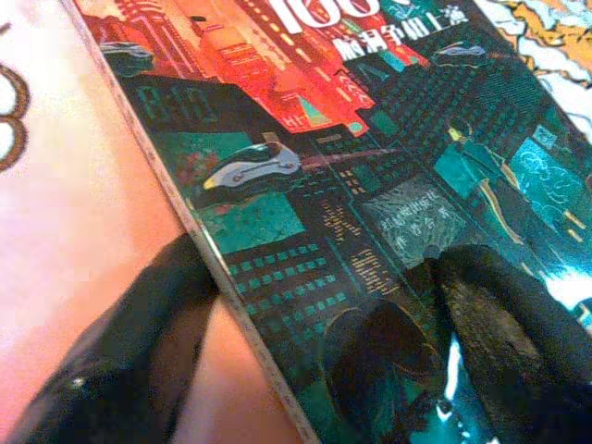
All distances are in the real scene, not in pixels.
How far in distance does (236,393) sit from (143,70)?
0.266ft

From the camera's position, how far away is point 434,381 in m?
0.086

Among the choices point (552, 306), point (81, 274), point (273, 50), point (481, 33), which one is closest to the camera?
point (552, 306)

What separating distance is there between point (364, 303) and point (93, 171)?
79 millimetres

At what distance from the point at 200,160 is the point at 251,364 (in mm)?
50

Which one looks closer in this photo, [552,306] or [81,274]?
[552,306]

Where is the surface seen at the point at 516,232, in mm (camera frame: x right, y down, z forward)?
(69, 3, 117)

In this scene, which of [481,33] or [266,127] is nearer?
[266,127]

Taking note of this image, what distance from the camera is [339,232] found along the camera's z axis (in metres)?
0.095

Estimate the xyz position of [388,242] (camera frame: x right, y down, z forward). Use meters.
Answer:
(0.024, 0.005, 0.099)

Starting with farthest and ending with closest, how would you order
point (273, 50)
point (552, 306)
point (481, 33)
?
point (481, 33), point (273, 50), point (552, 306)

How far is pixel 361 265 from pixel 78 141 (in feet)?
0.274

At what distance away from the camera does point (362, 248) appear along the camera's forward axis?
3.75 inches

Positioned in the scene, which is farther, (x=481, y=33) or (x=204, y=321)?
(x=481, y=33)

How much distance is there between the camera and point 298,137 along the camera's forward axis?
0.103m

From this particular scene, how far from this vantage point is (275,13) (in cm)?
12.1

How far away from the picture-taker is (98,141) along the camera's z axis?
10.3cm

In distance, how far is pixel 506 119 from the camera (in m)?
0.135

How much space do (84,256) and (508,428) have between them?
0.324ft

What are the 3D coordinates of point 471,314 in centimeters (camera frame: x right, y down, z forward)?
(3.9, 2.1, 8.4)

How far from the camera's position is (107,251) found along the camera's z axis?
0.302 feet

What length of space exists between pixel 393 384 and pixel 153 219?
2.80 inches

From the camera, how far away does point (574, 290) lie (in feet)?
0.376
